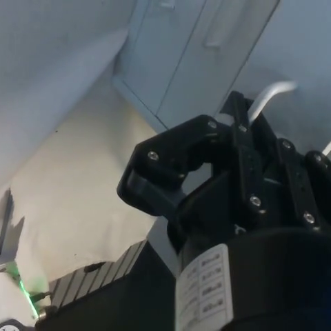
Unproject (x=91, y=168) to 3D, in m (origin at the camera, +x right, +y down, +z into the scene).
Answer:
(-0.123, 0.005, 0.702)

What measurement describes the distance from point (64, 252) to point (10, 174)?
0.33 meters

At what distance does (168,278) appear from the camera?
117.8 centimetres

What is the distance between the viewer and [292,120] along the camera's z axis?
36.5 centimetres

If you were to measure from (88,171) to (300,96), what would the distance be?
428mm

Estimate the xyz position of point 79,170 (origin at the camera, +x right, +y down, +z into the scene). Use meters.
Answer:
(-0.139, 0.008, 0.688)

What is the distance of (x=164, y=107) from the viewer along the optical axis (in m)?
0.52

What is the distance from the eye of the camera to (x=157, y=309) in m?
1.16

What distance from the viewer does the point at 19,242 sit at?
0.68 m

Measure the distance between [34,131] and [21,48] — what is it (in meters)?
0.11

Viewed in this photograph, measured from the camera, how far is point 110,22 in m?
0.51

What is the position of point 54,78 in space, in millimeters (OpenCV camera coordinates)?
(-132, -103, 510)

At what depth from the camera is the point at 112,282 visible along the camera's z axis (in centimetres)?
118.0

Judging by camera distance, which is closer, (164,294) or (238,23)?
(238,23)

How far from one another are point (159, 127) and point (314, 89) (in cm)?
22.7

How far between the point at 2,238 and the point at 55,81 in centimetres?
31.6

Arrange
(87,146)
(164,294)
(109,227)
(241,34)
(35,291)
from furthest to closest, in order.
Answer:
1. (164,294)
2. (109,227)
3. (35,291)
4. (87,146)
5. (241,34)

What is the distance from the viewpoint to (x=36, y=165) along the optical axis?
0.61 m

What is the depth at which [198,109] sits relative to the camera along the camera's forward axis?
0.47m

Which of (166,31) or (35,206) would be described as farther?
(35,206)

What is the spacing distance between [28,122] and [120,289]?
773 millimetres

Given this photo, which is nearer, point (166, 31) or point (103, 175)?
point (166, 31)

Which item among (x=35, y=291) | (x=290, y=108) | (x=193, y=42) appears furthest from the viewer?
(x=35, y=291)
